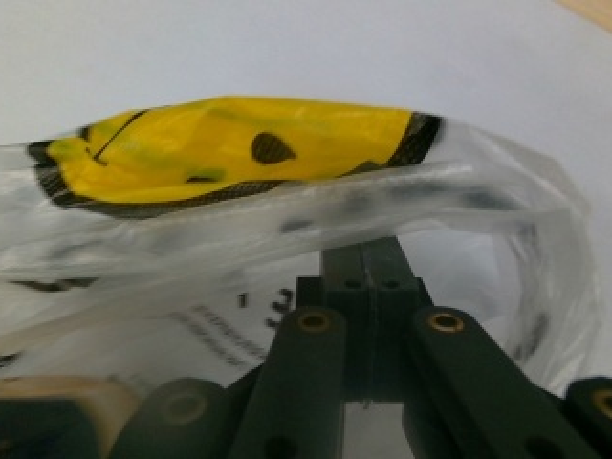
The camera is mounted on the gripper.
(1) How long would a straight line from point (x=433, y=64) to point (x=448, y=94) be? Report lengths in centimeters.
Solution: Approx. 1.8 centimetres
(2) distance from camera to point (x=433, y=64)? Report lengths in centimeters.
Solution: Approx. 18.2 centimetres
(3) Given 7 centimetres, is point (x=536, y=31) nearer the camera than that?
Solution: Nope
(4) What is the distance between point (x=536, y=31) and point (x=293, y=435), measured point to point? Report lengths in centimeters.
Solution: Approx. 20.0 centimetres
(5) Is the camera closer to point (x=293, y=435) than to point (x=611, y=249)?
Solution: Yep
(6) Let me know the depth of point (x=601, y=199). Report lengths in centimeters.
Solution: Approx. 14.6 centimetres
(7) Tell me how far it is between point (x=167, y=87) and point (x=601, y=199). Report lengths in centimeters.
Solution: Approx. 19.3 centimetres
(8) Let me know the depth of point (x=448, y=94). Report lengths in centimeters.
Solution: Approx. 17.4 centimetres
